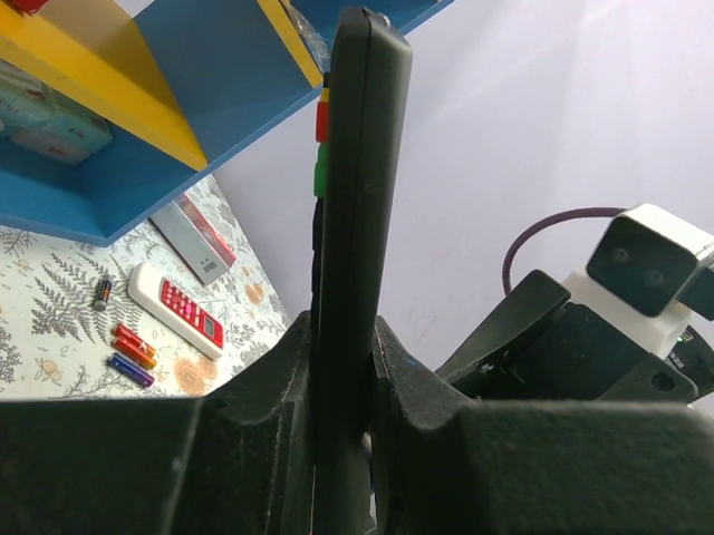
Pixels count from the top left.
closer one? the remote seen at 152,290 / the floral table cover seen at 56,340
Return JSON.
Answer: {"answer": "floral table cover"}
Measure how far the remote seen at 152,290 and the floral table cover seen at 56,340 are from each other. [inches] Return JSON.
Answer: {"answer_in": 5.0}
